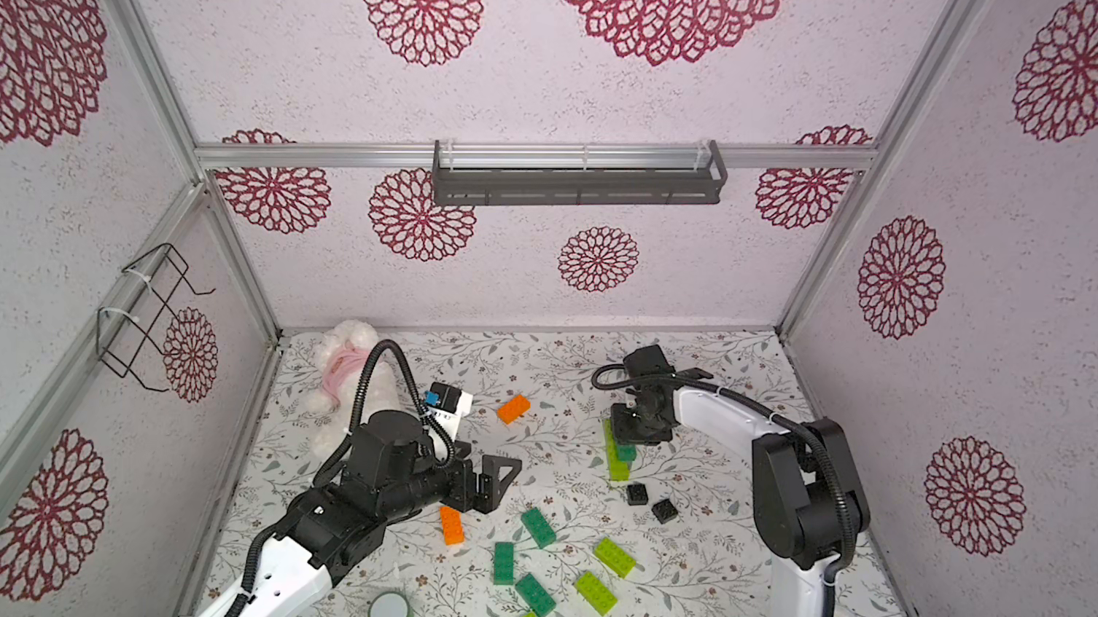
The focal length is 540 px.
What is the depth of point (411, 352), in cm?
120.6
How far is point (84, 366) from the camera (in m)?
0.683
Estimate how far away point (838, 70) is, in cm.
85.7
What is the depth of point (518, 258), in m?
1.138
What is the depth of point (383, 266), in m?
1.147
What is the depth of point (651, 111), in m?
0.909
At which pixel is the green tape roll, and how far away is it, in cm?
(390, 613), 78.9 cm
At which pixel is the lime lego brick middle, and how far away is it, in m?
(610, 554), 0.890 m
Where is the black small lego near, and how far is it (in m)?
(665, 511), 0.935 m
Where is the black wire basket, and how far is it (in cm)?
(118, 337), 73.7 cm
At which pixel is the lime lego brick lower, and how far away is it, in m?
(598, 594), 0.848 m
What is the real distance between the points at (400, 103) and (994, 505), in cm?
107.6
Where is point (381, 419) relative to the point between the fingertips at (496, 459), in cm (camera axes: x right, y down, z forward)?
-11.7, -6.4, -16.4
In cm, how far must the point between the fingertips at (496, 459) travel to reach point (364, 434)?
23.7
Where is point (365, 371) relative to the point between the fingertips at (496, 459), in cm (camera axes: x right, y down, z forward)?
-12.7, -11.5, -18.8
